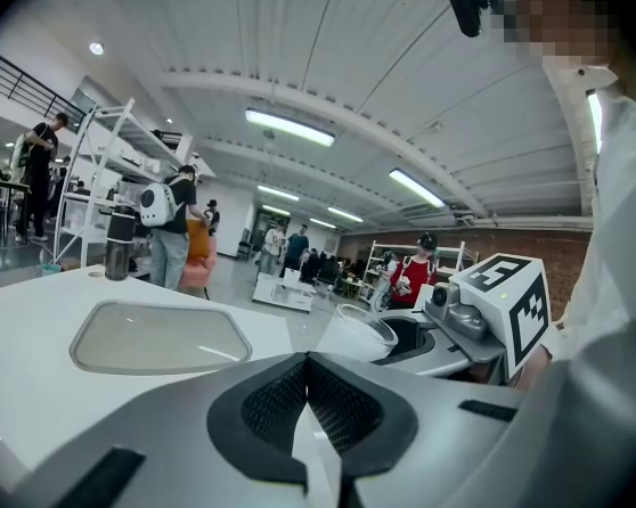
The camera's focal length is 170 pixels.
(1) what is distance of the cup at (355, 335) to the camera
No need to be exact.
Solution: 12 centimetres
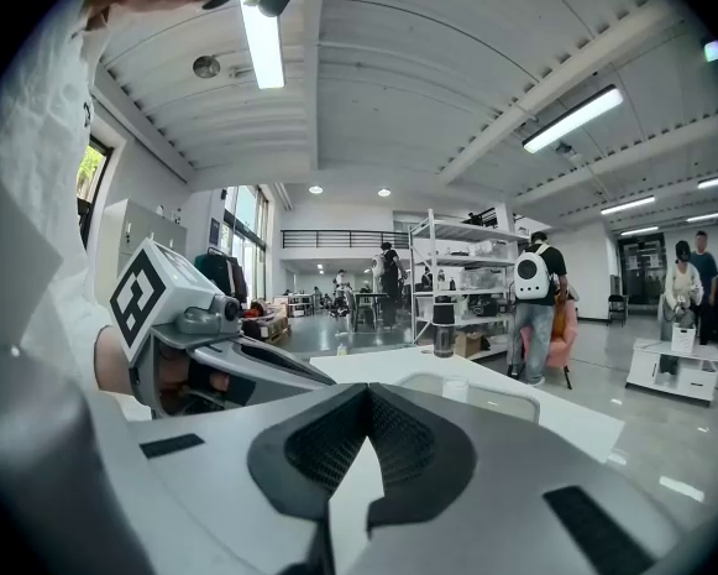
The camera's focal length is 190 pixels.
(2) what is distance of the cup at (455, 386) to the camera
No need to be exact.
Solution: 33 centimetres
